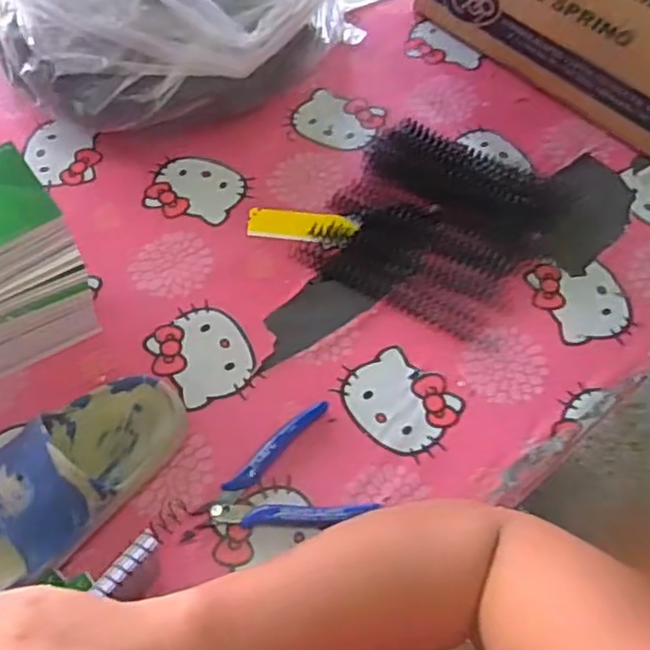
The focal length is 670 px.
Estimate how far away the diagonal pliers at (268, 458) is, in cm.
45.8
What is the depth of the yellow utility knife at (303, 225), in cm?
56.7
